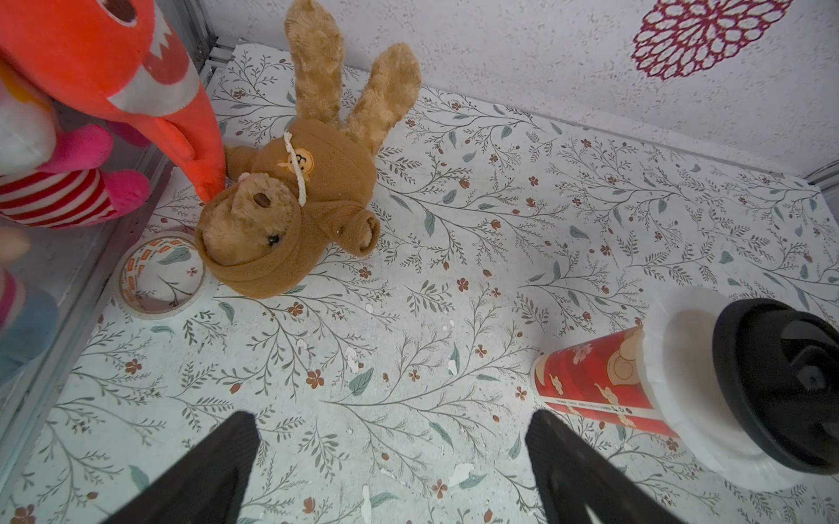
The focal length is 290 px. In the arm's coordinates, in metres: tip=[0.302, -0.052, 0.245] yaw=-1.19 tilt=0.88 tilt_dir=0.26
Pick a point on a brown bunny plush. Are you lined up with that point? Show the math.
Brown bunny plush: at (291, 217)
Going straight down, the gripper lands at: (367, 402)
Offset right in the image: about -0.079 m
Offset up in the image: about 0.148 m
Image right, in the arm's axes = (cos(yaw), sin(yaw)) = (cos(-1.19), sin(-1.19)) = (0.372, -0.928)
Image up, in the arm's axes = (-sin(yaw), cos(yaw)) = (0.928, 0.372)
Move = offset right * image right + offset up * image up = -0.079 * (0.372, -0.928) + 0.148 * (0.928, 0.372) = (0.108, 0.128) m
Target = tip + move = (0.302, -0.052) + (0.108, 0.128) = (0.410, 0.076) m
Distance to move = sqrt(0.108^2 + 0.128^2) = 0.167 m
Lined up (within 0.02 m)? 0.167 >= 0.02, so no
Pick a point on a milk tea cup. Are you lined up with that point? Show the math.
Milk tea cup: at (595, 380)
Going straight down, the gripper lands at: (367, 402)
Offset right in the image: about 0.184 m
Offset up in the image: about 0.016 m
Image right, in the arm's axes = (cos(yaw), sin(yaw)) = (cos(-1.19), sin(-1.19)) = (0.372, -0.928)
Image up, in the arm's axes = (-sin(yaw), cos(yaw)) = (0.928, 0.372)
Move = offset right * image right + offset up * image up = 0.184 * (0.372, -0.928) + 0.016 * (0.928, 0.372) = (0.083, -0.165) m
Target = tip + move = (0.302, -0.052) + (0.083, -0.165) = (0.385, -0.217) m
Distance to move = sqrt(0.083^2 + (-0.165)^2) = 0.185 m
Lined up (within 0.02 m)? 0.185 >= 0.02, so no
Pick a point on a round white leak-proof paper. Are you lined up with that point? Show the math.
Round white leak-proof paper: at (671, 317)
Going straight down, the gripper lands at: (367, 402)
Offset right in the image: about 0.200 m
Offset up in the image: about 0.052 m
Image right, in the arm's axes = (cos(yaw), sin(yaw)) = (cos(-1.19), sin(-1.19)) = (0.372, -0.928)
Image up, in the arm's axes = (-sin(yaw), cos(yaw)) = (0.928, 0.372)
Move = offset right * image right + offset up * image up = 0.200 * (0.372, -0.928) + 0.052 * (0.928, 0.372) = (0.123, -0.166) m
Target = tip + move = (0.302, -0.052) + (0.123, -0.166) = (0.425, -0.218) m
Distance to move = sqrt(0.123^2 + (-0.166)^2) = 0.207 m
Lined up (within 0.02 m)? 0.207 >= 0.02, so no
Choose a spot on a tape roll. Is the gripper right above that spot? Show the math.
Tape roll: at (160, 276)
Going straight down, the gripper lands at: (367, 402)
Offset right in the image: about -0.230 m
Offset up in the image: about 0.119 m
Image right, in the arm's axes = (cos(yaw), sin(yaw)) = (cos(-1.19), sin(-1.19)) = (0.372, -0.928)
Image up, in the arm's axes = (-sin(yaw), cos(yaw)) = (0.928, 0.372)
Move = offset right * image right + offset up * image up = -0.230 * (0.372, -0.928) + 0.119 * (0.928, 0.372) = (0.025, 0.258) m
Target = tip + move = (0.302, -0.052) + (0.025, 0.258) = (0.327, 0.206) m
Distance to move = sqrt(0.025^2 + 0.258^2) = 0.259 m
Lined up (within 0.02 m)? 0.259 >= 0.02, so no
